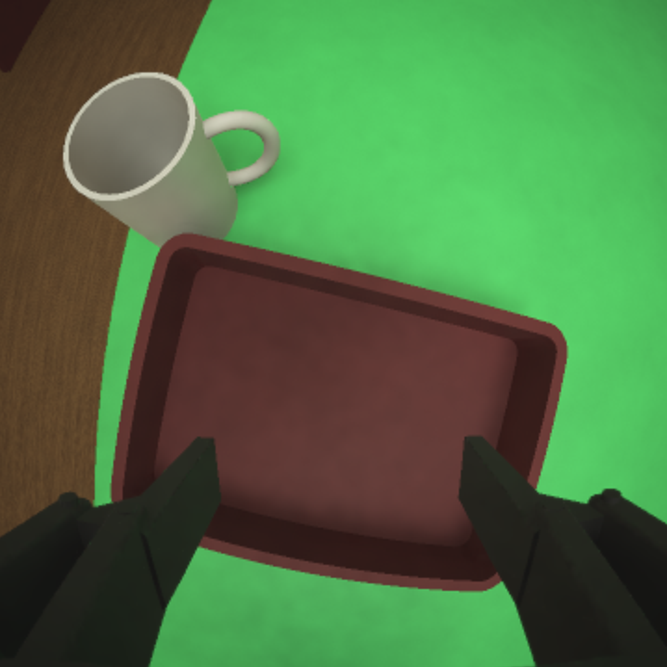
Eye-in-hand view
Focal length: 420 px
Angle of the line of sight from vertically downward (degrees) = 3 degrees
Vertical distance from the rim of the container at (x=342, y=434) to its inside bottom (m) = 0.053 meters
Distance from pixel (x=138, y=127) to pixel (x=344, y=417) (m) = 0.221 meters
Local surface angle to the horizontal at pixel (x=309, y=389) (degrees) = 0 degrees
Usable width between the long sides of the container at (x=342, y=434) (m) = 0.155 meters
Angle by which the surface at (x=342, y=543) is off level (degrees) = 90 degrees
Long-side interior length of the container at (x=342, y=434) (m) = 0.228 meters
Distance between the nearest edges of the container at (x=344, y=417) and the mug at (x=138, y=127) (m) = 0.004 meters
